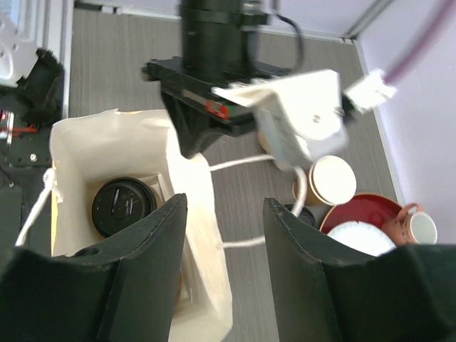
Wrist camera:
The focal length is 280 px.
the bag seen at (105, 146) from gripper fingertips (mm) = 220
